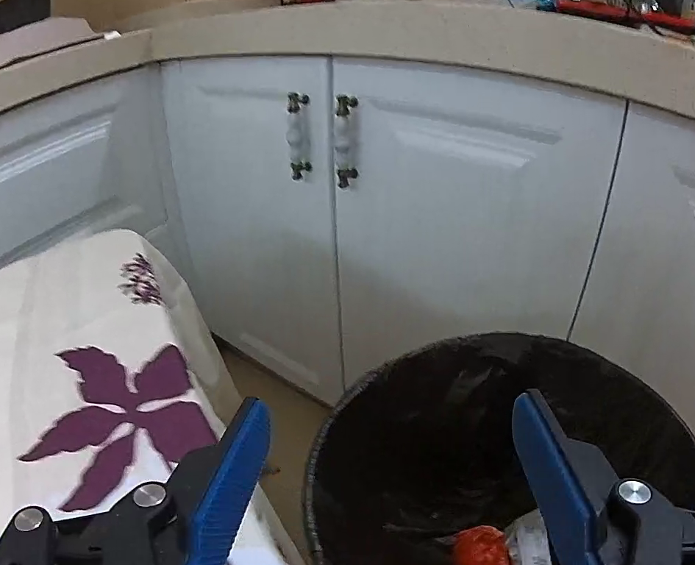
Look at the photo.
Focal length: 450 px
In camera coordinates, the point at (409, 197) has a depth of 53 centimeters.
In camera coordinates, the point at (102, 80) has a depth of 63 centimeters.
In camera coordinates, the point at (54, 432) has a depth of 19 centimeters.
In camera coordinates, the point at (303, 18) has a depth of 47 centimeters.
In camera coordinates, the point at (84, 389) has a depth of 22 centimeters.
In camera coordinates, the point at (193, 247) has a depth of 91 centimeters.
